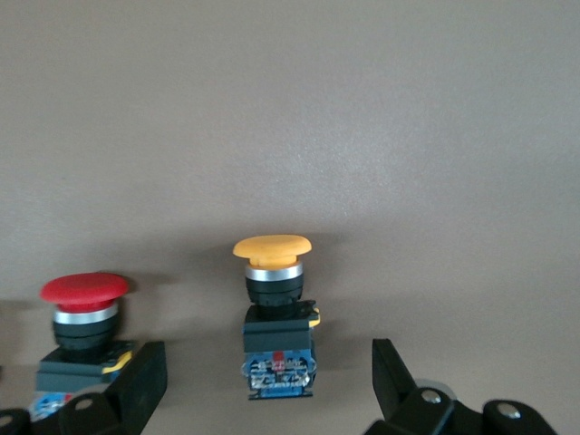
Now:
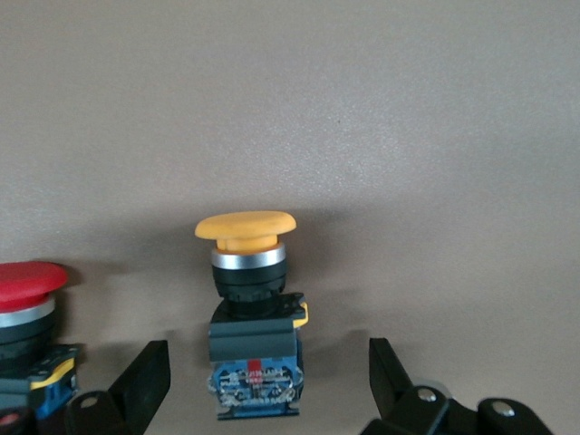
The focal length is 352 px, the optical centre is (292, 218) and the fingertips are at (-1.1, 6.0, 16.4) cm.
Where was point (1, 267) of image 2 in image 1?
[74, 277]
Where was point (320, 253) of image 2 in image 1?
[329, 268]
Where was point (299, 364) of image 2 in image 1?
[313, 356]
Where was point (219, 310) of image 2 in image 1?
[251, 312]
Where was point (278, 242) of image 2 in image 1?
[297, 260]
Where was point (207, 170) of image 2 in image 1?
[239, 201]
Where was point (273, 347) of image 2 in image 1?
[293, 341]
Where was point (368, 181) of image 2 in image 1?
[367, 211]
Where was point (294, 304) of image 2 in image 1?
[308, 309]
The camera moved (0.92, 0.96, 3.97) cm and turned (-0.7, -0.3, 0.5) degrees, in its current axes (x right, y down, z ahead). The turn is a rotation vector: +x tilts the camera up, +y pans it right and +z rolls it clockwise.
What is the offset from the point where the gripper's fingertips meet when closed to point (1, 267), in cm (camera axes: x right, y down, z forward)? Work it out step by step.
Match in image 1: (74, 277)
Lens distortion: small
Without the rotation = (74, 277) rotated by (0.7, 0.3, -0.5) degrees = (77, 274)
Parallax in x = 77 - 1 = 76 px
Pixels from centre = 77 - 292 = -215 px
Depth = (focal length × move right - pixels from centre × move ahead) / parallax = (352 × 0.92 - (-215) × 3.97) / 76 = (323.84 - (-853.55)) / 76 = 1177.39 / 76 = 15.5 cm
Right of the camera ≈ -13.0 cm
Down from the camera ≈ 2.2 cm
From the fingertips = (right, down, depth) - fingertips = (-13.0, 2.2, 15.5) - (-1.1, 6.0, 16.4) = (-11.9, -3.8, -0.9) cm
Would the fingertips close on that exact spot? no
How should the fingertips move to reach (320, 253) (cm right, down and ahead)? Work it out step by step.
Match in image 1: (329, 268)
Lens distortion: small
Without the rotation = (329, 268) rotated by (0.7, 0.3, -0.5) degrees = (331, 263)
Parallax in x = 331 - 320 = 11 px
Pixels from centre = 331 - 292 = 39 px
Depth = (focal length × move right - pixels from centre × move ahead) / parallax = (352 × 0.92 - 39 × 3.97) / 11 = (323.84 - 154.83) / 11 = 169.01 / 11 = 15.4 cm
Right of the camera = (x - centre x) × depth / focal length = (320 - 292) × 15.4 / 352 = 1.2 cm
Down from the camera = (y - centre y) × depth / focal length = (253 - 218) × 15.4 / 352 = 1.5 cm
From the fingertips = (right, down, depth) - fingertips = (1.2, 1.5, 15.4) - (-1.1, 6.0, 16.4) = (2.3, -4.5, -1.0) cm
Would the fingertips close on that exact spot? no
